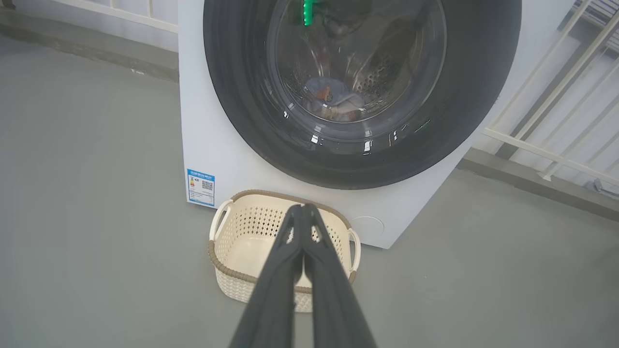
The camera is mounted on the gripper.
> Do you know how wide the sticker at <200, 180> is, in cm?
About 6.5 centimetres across.
